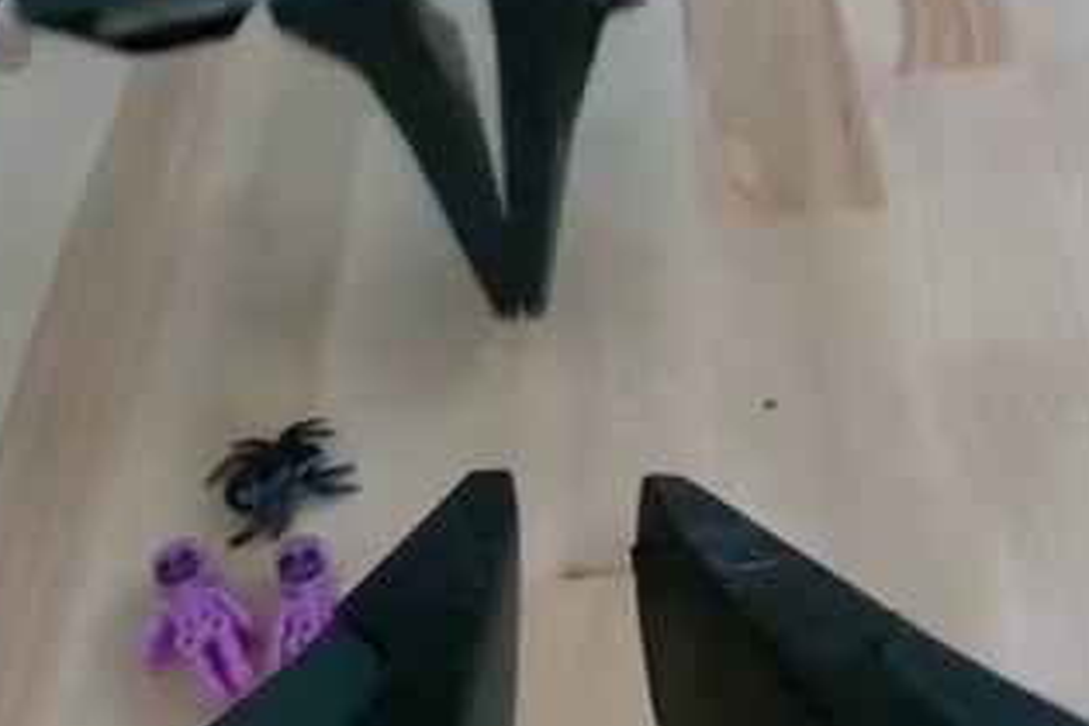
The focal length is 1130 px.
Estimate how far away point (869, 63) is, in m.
0.297
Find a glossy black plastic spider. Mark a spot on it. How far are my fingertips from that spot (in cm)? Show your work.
Where the fingertips would meet: pixel (597, 540), depth ~ 10.9 cm
Glossy black plastic spider: pixel (274, 471), depth ~ 24.1 cm
Ahead = object depth - fingertip depth = 24.1 - 10.9 = 13.2 cm
Right of the fingertips ~ -5.6 cm
Down from the fingertips ~ 0.8 cm
Straight-line distance = sqrt(ahead**2 + right**2 + down**2) = sqrt(13.2**2 + (-5.6)**2 + 0.8**2) = 14.4 cm
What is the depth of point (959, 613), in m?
0.201
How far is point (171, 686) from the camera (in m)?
0.215
